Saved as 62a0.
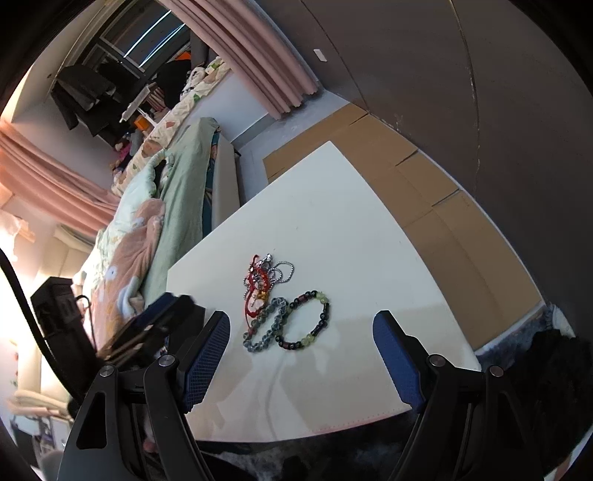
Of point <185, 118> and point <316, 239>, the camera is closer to point <316, 239>.
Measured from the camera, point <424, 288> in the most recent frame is 0.175 meters away.
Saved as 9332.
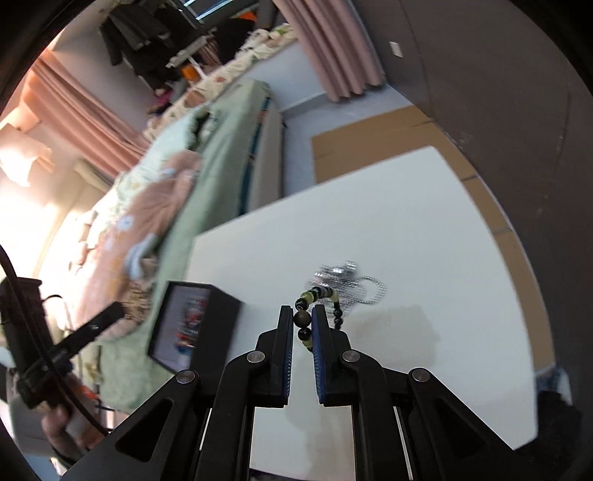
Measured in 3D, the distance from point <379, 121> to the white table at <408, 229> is 1.140 meters.
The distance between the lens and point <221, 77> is 1.185 meters.
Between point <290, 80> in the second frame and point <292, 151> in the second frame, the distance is 0.616 meters.
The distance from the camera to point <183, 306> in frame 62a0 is 0.176 meters.
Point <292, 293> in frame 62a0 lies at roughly 0.257 meters from the camera.
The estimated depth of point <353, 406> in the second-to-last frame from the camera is 0.163 meters.
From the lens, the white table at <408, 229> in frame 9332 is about 0.221 meters away.
